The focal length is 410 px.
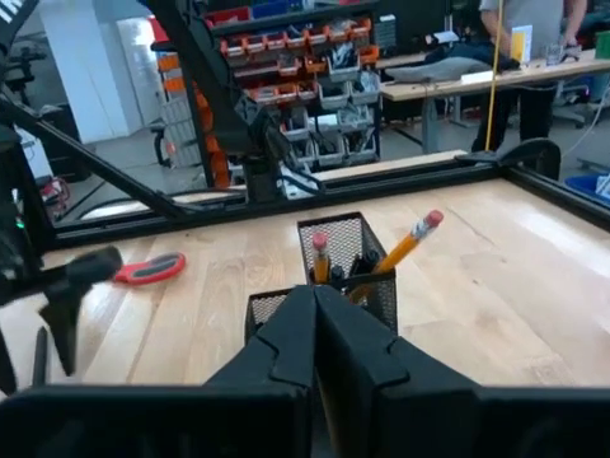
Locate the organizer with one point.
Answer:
[351,272]

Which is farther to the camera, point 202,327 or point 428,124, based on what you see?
point 428,124

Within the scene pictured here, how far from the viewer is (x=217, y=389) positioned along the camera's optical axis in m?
0.035

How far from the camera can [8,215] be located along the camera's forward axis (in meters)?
0.303

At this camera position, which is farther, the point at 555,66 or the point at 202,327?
the point at 555,66

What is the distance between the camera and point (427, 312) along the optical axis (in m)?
0.370

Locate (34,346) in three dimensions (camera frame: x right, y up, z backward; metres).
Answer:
(-0.265, -0.115, -0.382)

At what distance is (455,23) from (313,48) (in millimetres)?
2158

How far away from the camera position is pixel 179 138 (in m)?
2.539

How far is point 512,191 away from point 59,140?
0.628 m

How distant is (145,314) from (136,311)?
0.054 ft

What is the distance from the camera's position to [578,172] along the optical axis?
277.7cm

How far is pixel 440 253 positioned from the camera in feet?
1.508

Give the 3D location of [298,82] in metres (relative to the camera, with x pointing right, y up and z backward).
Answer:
(-0.039, 0.728, -2.059)

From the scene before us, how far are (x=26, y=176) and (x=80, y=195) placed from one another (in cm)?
311.6

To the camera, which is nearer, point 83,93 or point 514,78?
point 514,78

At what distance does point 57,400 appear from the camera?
1.31 inches

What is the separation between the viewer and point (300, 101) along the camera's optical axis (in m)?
2.073
